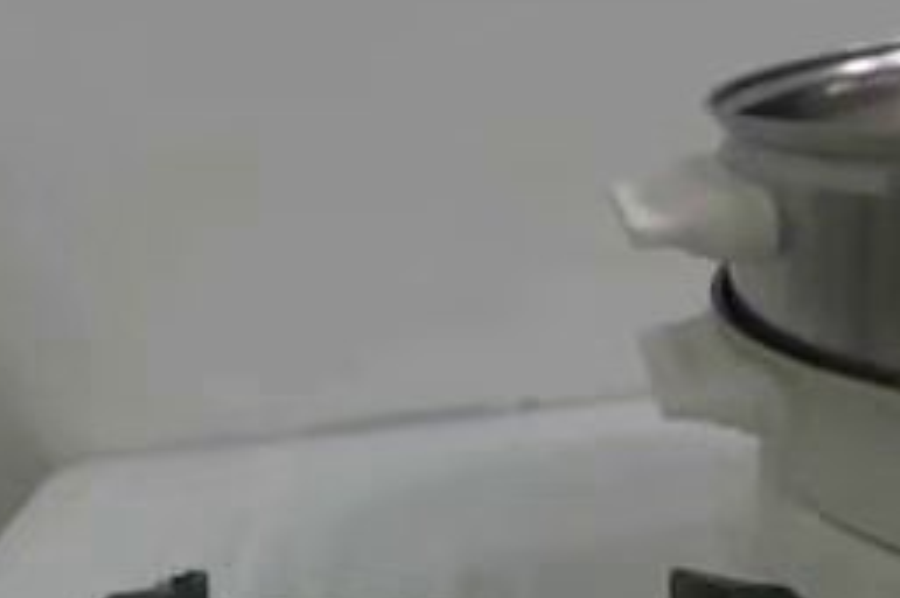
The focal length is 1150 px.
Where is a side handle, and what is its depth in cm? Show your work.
Position in the image: (691, 211)
Opposite edges: (621, 218), (770, 199)
Span in pixels = √((770 − 621)² + (218 − 199)²) = 150 px
Physical span ≈ 4.6 cm
Distance = focal length × physical span / span in pixels = 1150 × 4.6 / 150 = 35.3 cm
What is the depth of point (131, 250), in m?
0.738
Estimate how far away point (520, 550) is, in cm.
56.9
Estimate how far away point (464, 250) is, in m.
0.725
